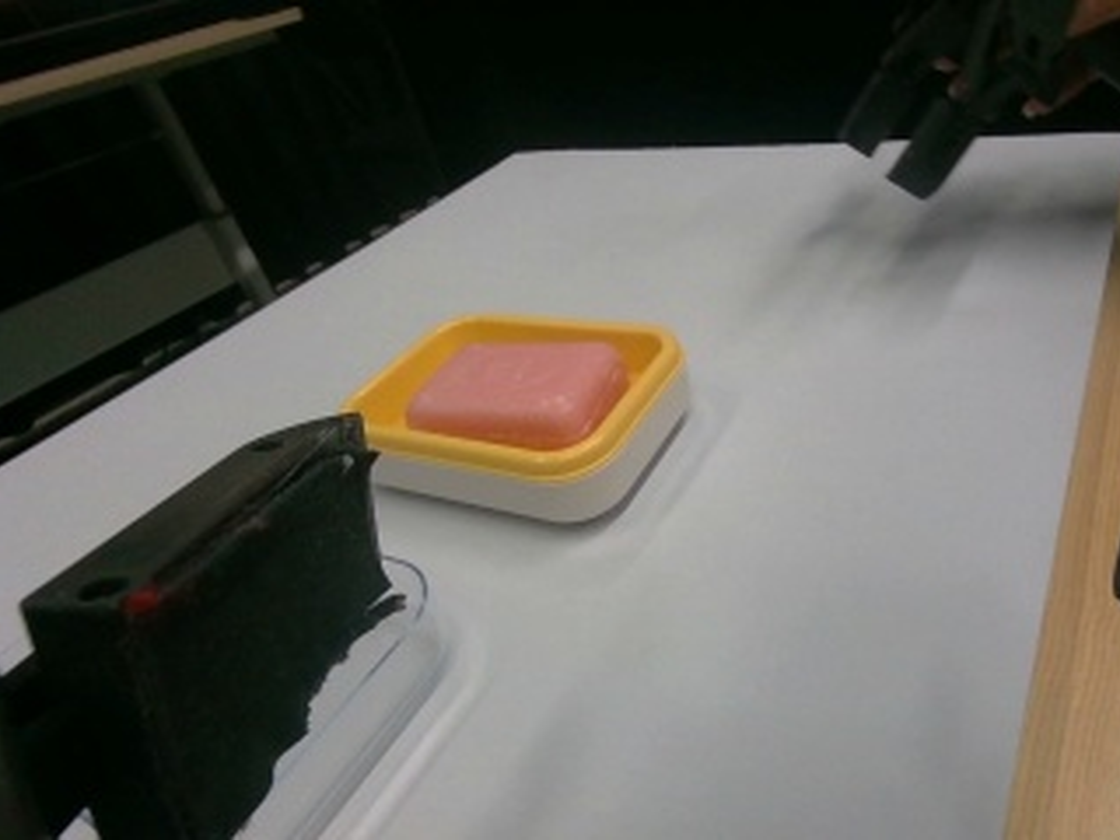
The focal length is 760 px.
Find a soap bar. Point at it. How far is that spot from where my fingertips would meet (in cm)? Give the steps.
Where the fingertips would meet: pixel (740, 470), depth ~ 11.4 cm
Soap bar: pixel (523, 393), depth ~ 28.7 cm
Ahead = object depth - fingertip depth = 28.7 - 11.4 = 17.3 cm
Right of the fingertips ~ -6.7 cm
Down from the fingertips ~ -1.8 cm
Straight-line distance = sqrt(ahead**2 + right**2 + down**2) = sqrt(17.3**2 + (-6.7)**2 + (-1.8)**2) = 18.6 cm
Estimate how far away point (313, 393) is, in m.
0.408
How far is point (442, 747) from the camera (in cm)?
21.7
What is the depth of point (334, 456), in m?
0.084
